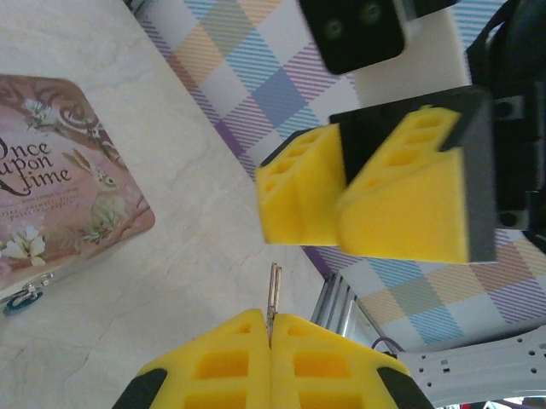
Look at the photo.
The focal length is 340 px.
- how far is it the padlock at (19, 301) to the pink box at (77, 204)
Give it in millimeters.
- 86 mm.
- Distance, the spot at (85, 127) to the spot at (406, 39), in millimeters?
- 309 mm.
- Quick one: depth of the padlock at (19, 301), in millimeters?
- 255 mm.
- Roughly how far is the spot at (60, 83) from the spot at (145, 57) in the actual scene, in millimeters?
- 313 mm.
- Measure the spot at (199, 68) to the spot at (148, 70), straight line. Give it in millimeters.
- 141 mm.
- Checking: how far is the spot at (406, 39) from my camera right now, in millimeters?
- 134 mm.
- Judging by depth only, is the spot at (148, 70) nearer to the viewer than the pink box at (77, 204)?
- No.
